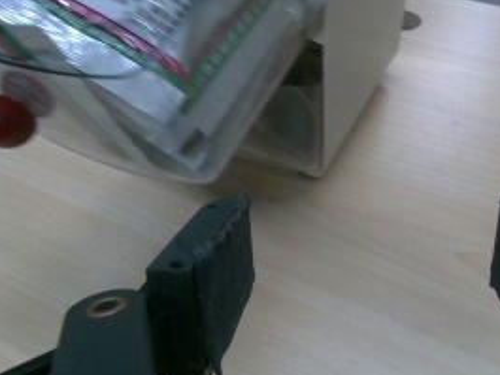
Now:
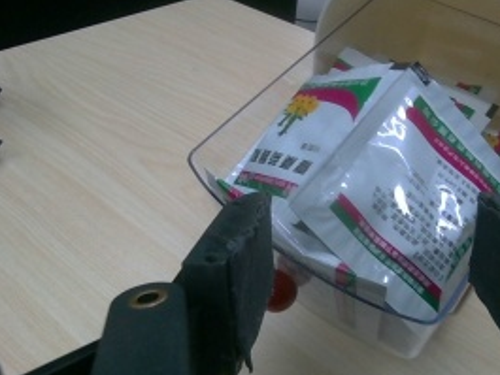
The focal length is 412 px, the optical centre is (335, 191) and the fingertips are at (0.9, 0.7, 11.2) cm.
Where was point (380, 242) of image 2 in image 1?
[74, 6]
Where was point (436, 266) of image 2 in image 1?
[161, 30]
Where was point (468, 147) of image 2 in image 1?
out of view
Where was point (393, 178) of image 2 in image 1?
out of view
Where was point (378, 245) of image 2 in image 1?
[72, 11]
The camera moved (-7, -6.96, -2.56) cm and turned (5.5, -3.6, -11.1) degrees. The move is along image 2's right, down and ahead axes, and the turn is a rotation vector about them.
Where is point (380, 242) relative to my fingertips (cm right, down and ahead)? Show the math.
Same point in image 1: (74, 6)
Lens distortion: small
With the camera's turn undone = (74, 6) rotated by (-5.5, 3.6, 11.1) degrees = (152, 16)
Disparity in x = 152 - 380 = -228 px
Pixels from centre = 152 - 335 = -183 px
Depth = (focal length · move right - pixels from centre · move ahead) / disparity = (412 · (-7) - (-183) · (-2.56)) / (-228) = (-2884 - 468.48) / (-228) = -3352.48 / (-228) = 14.7 cm
Right of the camera = (x - centre x) · depth / focal length = (380 - 335) · 14.7 / 412 = 1.6 cm
Down from the camera = (y - centre y) · depth / focal length = (242 - 191) · 14.7 / 412 = 1.8 cm
From the fingertips = (right, down, depth) - fingertips = (1.6, 1.8, 14.7) - (0.9, 0.7, 11.2) = (0.7, 1.1, 3.5) cm
Between the fingers? no
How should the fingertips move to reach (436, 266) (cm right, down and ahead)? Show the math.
Same point in image 1: (161, 30)
Lens distortion: small
With the camera's turn undone = (161, 30) rotated by (-5.5, 3.6, 11.1) degrees = (224, 51)
Disparity in y = 51 - 266 = -215 px
Pixels from centre = 51 - 191 = -140 px
Depth = (focal length · move down - pixels from centre · move ahead) / disparity = (412 · (-6.96) - (-140) · (-2.56)) / (-215) = (-2867.52 - 358.4) / (-215) = -3225.92 / (-215) = 15.0 cm
Right of the camera = (x - centre x) · depth / focal length = (436 - 335) · 15.0 / 412 = 3.7 cm
Down from the camera = (y - centre y) · depth / focal length = (266 - 191) · 15.0 / 412 = 2.7 cm
From the fingertips = (right, down, depth) - fingertips = (3.7, 2.7, 15.0) - (0.9, 0.7, 11.2) = (2.8, 2.0, 3.8) cm
Between the fingers? no
